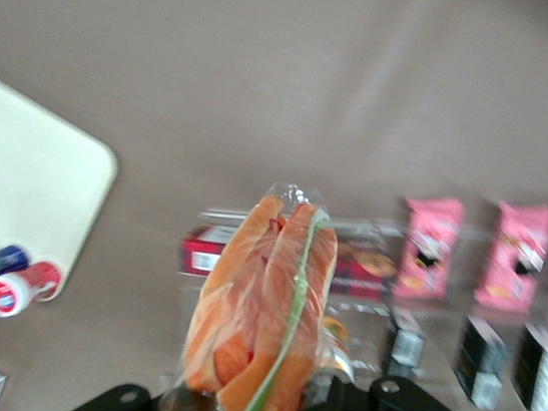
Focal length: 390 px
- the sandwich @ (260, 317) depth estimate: 4.9 inches
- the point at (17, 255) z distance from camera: 23.1 inches
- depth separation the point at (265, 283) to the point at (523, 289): 11.7 inches
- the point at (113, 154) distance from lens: 21.9 inches
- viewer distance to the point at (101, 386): 24.3 inches
